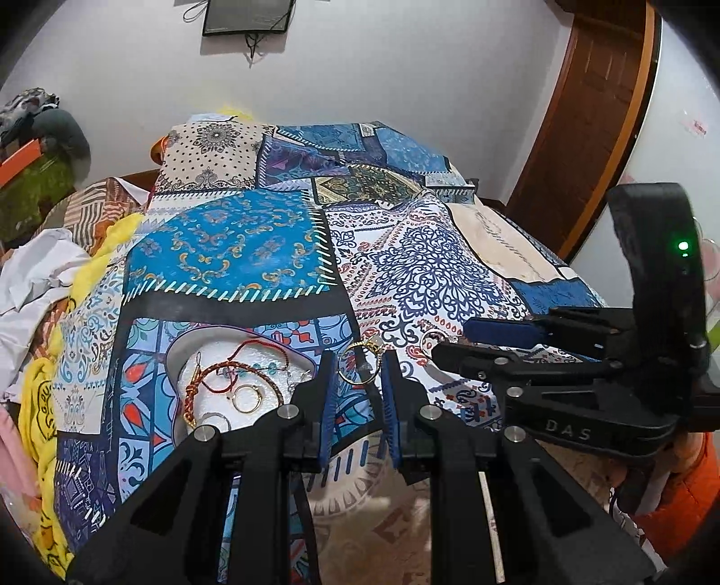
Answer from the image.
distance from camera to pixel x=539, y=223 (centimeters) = 169.6
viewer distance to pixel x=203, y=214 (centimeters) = 28.4
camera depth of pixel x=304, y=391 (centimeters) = 9.3
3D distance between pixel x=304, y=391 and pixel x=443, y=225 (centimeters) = 26.0
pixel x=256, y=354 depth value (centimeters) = 17.0
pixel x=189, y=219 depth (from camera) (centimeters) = 26.9
